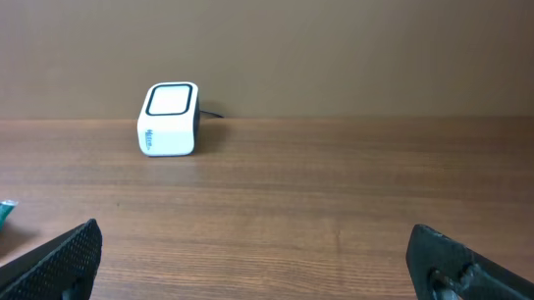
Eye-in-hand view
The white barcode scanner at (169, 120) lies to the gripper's left.
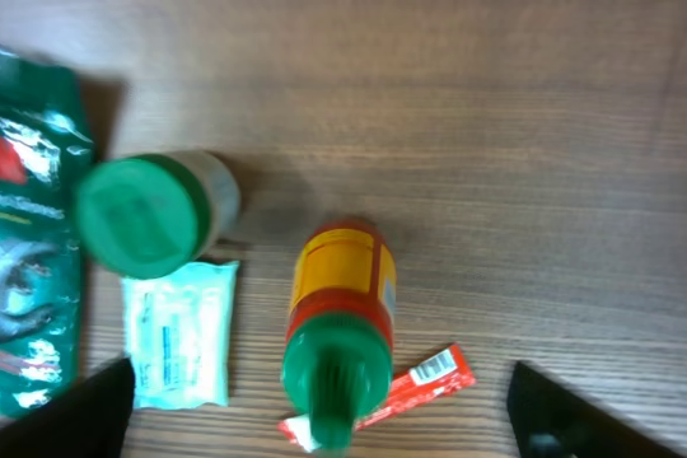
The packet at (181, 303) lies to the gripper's left.
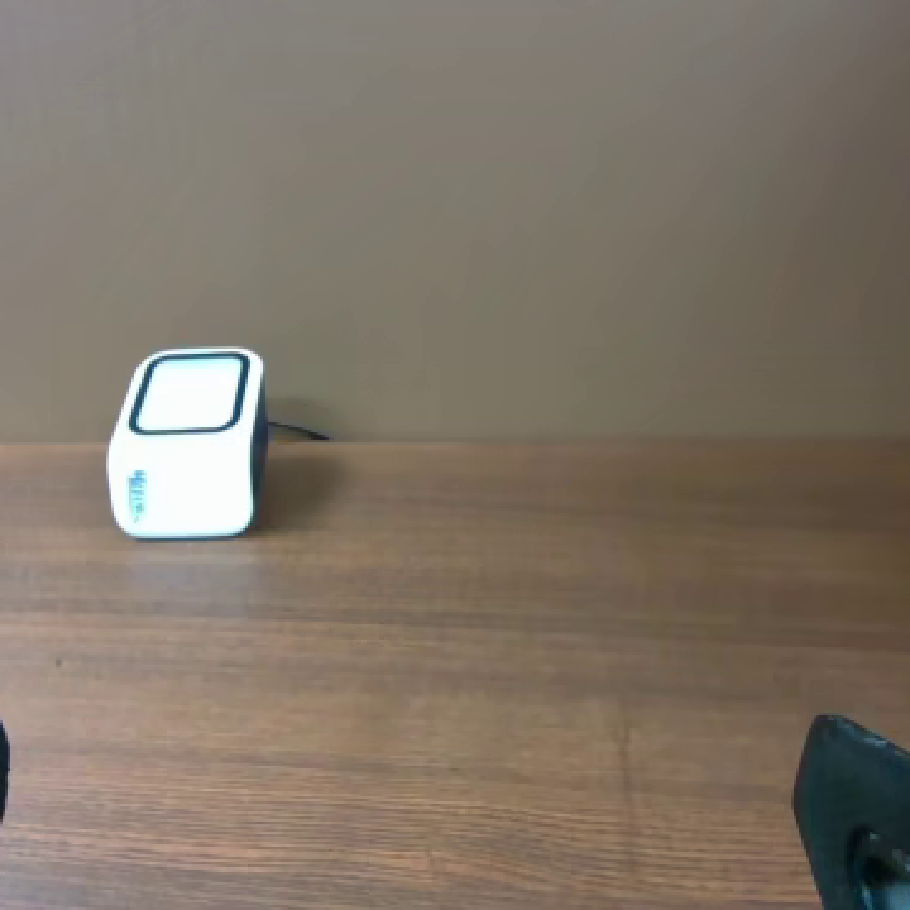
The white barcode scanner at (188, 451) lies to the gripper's left.
